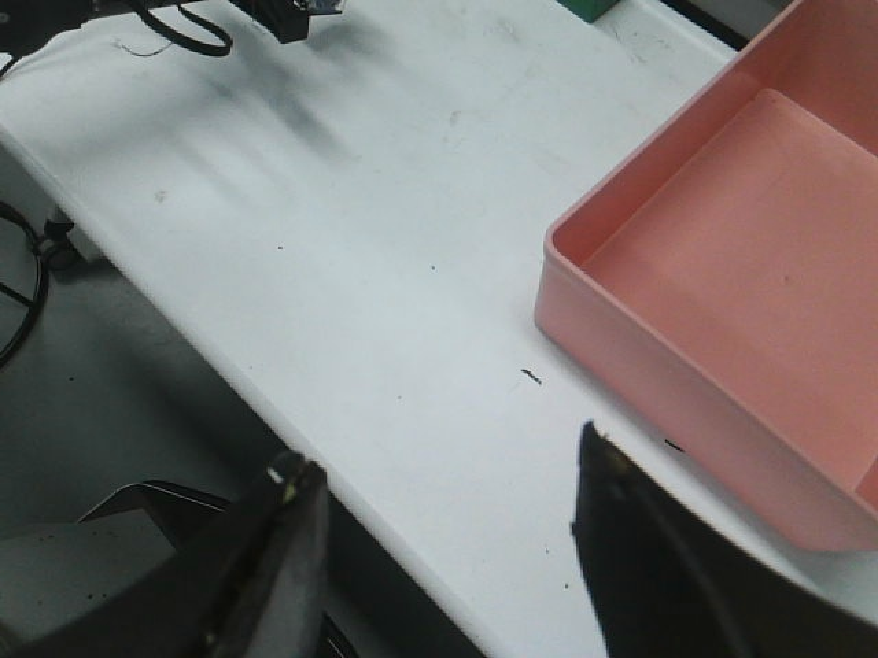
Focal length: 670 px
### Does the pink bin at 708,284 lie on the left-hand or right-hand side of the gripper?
right

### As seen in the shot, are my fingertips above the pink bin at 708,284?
no

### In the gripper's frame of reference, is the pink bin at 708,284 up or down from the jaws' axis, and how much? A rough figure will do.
down: 8 cm

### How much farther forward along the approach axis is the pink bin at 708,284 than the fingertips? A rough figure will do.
approx. 35 cm

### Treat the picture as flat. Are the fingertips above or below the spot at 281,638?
above

